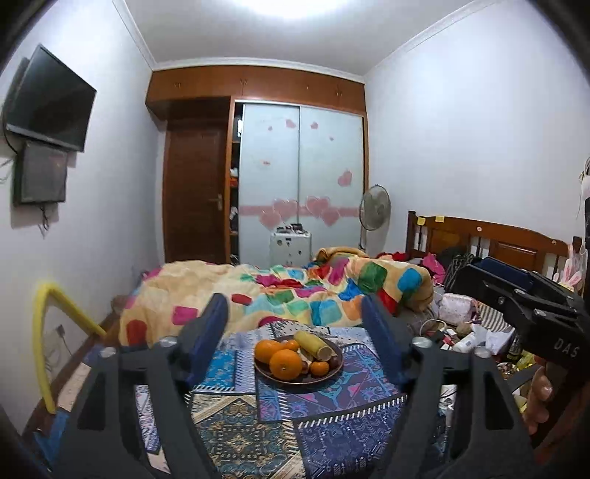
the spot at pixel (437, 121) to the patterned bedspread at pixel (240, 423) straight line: 7 ft
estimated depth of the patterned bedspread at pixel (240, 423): 1 ft
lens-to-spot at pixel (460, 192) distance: 4 ft
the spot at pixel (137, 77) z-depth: 5 ft
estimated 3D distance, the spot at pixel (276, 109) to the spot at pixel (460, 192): 6 ft
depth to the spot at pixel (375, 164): 8 ft
